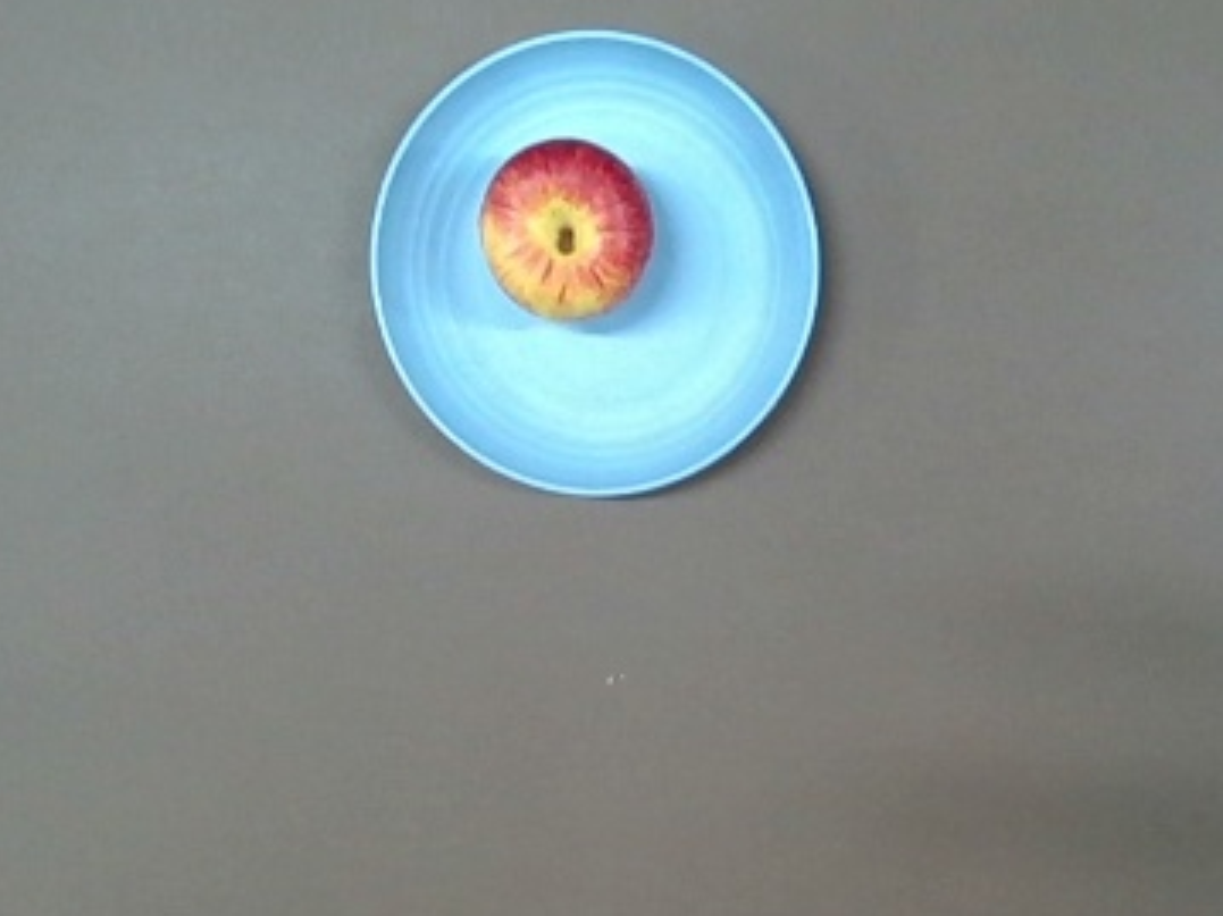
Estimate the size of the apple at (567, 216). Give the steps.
Real span ≈ 7.1 cm
Edge pixels: (567, 141), (567, 318)
Apparent span = 318 - 141 = 177 px
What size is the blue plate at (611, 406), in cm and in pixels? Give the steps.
Real span ≈ 20.0 cm
Edge pixels: (433, 101), (756, 423)
Apparent span = √((756 - 433)² + (423 - 101)²) = 456 px
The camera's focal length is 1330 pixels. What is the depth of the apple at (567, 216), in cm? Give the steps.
Depth = focal length · real span / apparent span = 1330 · 7.1 / 177 = 53.4 cm
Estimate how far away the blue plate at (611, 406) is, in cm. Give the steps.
Depth = focal length · real span / apparent span = 1330 · 20.0 / 456 = 58.3 cm
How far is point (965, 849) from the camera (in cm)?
64.8
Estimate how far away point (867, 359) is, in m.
0.61
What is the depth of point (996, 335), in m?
0.60
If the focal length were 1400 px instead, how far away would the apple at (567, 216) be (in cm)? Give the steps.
Depth = focal length · real span / apparent span = 1400 · 7.1 / 177 = 56.2 cm
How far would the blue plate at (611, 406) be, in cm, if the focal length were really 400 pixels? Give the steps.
Depth = focal length · real span / apparent span = 400 · 20.0 / 456 = 17.5 cm
